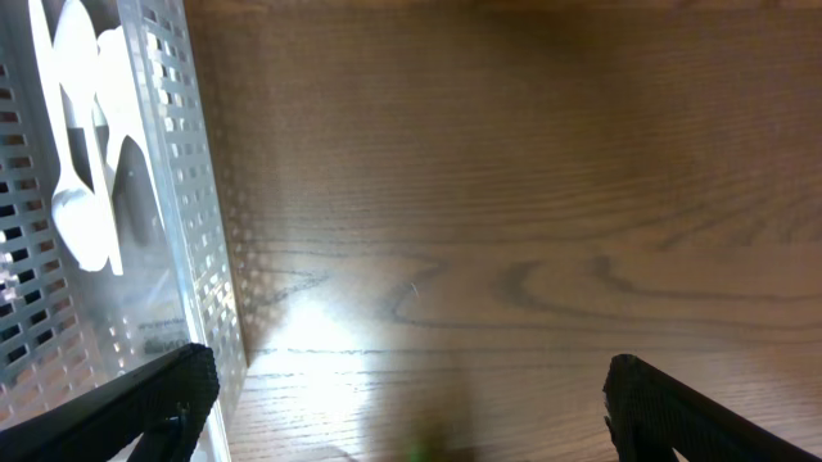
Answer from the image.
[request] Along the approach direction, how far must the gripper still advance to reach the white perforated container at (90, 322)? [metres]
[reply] Estimated 0.164 metres.
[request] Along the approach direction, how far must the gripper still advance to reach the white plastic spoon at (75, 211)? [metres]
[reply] Estimated 0.172 metres.
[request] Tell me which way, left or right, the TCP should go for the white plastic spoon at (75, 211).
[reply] From what I can see, left.
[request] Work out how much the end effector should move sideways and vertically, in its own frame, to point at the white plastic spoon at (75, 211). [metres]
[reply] It's 0.214 metres to the left and 0.028 metres down.
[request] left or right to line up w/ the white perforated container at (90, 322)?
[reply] The white perforated container at (90, 322)? left.
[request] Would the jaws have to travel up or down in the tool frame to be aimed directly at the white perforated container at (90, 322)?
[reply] It's down.
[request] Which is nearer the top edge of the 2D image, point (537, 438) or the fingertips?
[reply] The fingertips are closer to the top edge than point (537, 438).
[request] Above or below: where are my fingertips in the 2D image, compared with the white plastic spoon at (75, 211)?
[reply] The fingertips appear below the white plastic spoon at (75, 211) in the 2D image.
